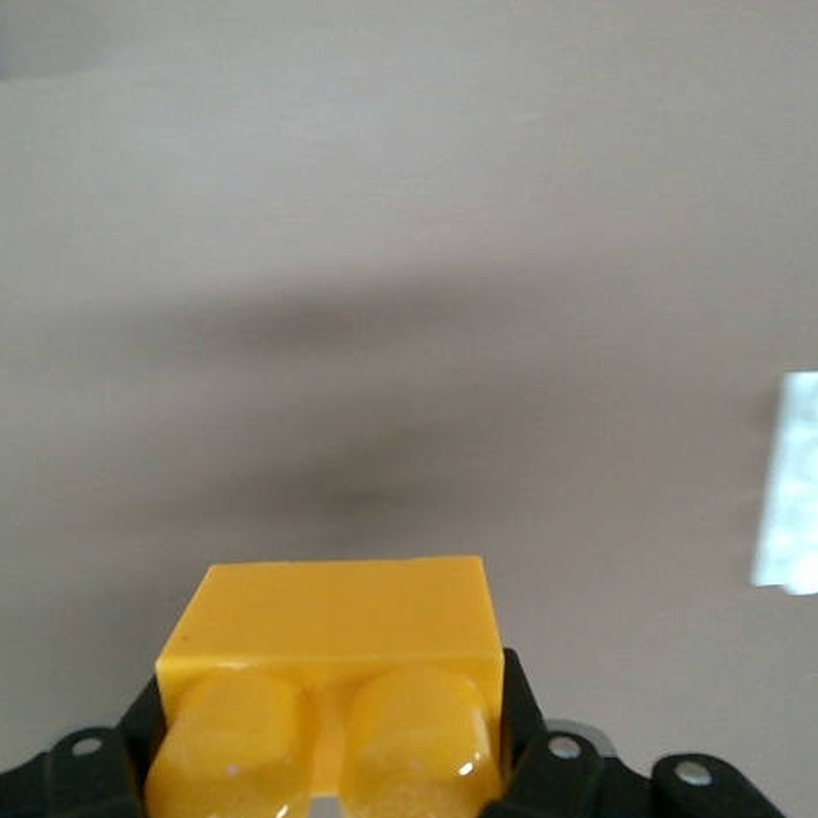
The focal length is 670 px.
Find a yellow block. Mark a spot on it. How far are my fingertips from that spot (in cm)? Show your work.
Where the fingertips would meet: at (345, 676), depth ≈ 16.4 cm
Yellow block: at (345, 678), depth ≈ 12.0 cm
Ahead = object depth - fingertip depth = 12.0 - 16.4 = -4.4 cm
Right of the fingertips ≈ 0.3 cm
Down from the fingertips ≈ -1.6 cm
Straight-line distance = √(ahead² + right² + down²) = √((-4.4)² + 0.3² + (-1.6)²) = 4.7 cm
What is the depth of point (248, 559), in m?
0.356
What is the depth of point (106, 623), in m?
0.357
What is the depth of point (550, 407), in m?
0.347
